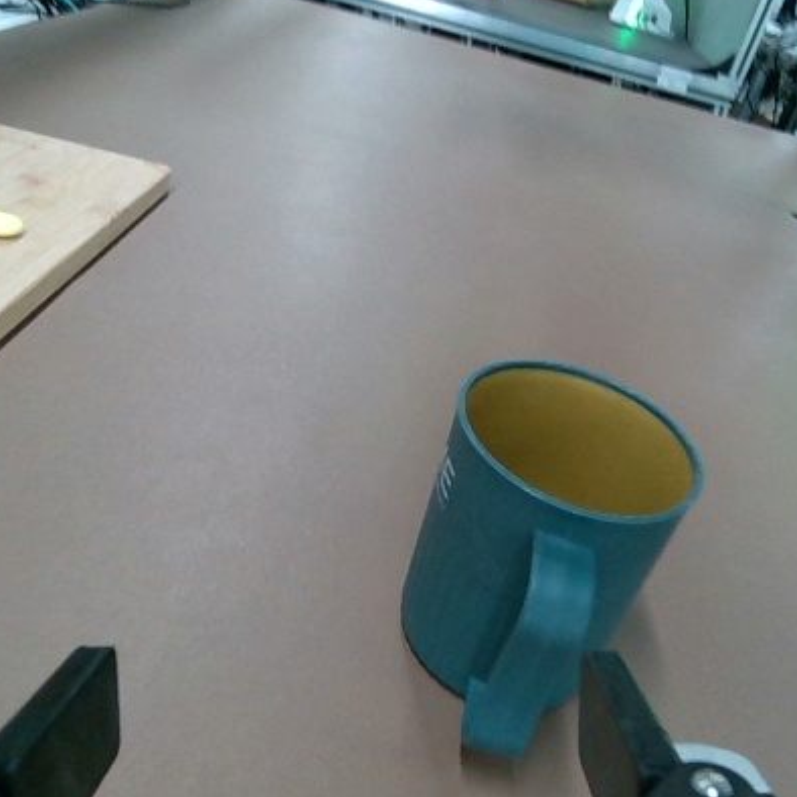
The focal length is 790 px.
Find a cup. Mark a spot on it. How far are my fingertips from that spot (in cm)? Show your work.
Where the fingertips would meet: at (351, 665), depth ~ 16.4 cm
Cup: at (537, 431), depth ~ 28.8 cm
Forward = object depth - fingertip depth = 28.8 - 16.4 = 12.4 cm
Right of the fingertips ~ 6.0 cm
Down from the fingertips ~ -3.9 cm
Straight-line distance = sqrt(forward**2 + right**2 + down**2) = sqrt(12.4**2 + 6.0**2 + (-3.9)**2) = 14.3 cm
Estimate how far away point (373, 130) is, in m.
0.811
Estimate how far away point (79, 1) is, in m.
0.992
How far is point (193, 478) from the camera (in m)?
0.322
